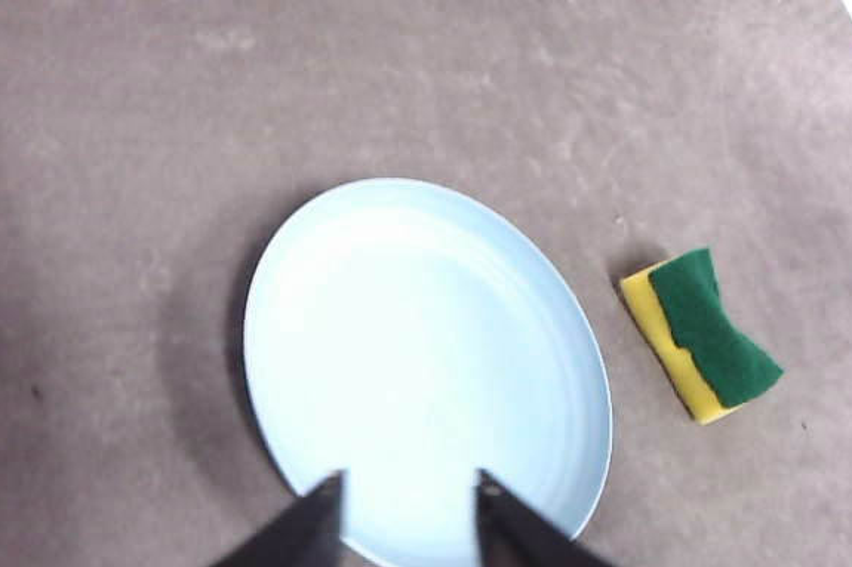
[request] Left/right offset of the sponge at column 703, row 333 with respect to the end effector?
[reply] right: 6.7 in
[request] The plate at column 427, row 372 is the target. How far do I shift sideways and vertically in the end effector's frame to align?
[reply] right: 0.3 in, down: 2.2 in
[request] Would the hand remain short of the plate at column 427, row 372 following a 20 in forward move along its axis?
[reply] no
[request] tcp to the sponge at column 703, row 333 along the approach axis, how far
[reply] 10.7 in
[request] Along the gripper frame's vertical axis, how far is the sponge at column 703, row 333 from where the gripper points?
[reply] down: 2.2 in
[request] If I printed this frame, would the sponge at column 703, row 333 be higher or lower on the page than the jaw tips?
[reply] higher
